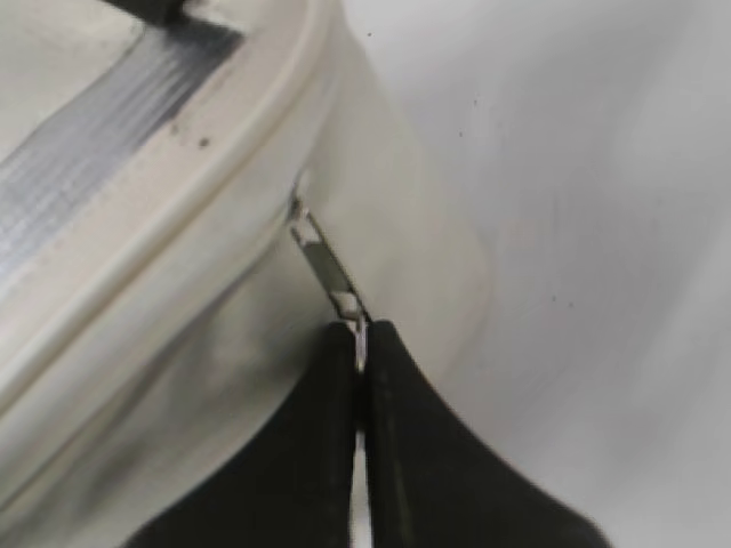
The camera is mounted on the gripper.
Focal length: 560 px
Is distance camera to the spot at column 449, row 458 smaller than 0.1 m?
Yes.
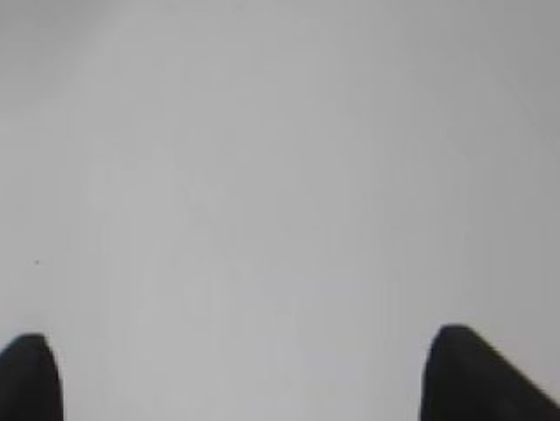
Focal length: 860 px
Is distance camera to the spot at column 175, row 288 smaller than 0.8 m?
Yes.
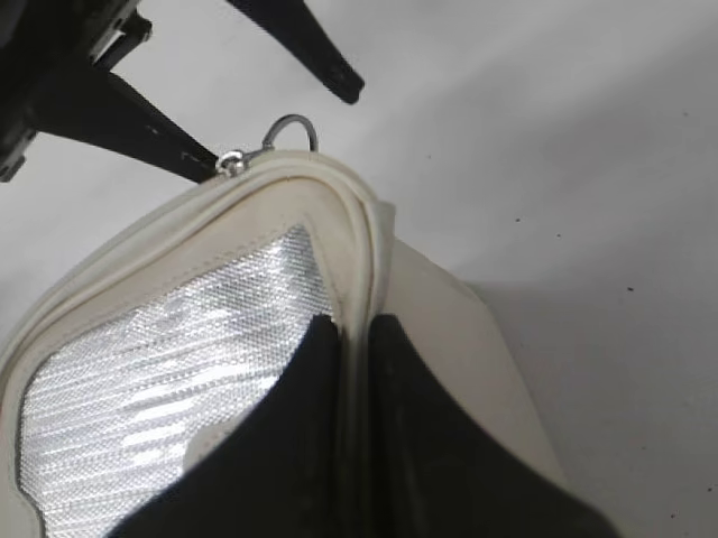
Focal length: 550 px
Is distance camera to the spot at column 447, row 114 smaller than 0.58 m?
Yes.
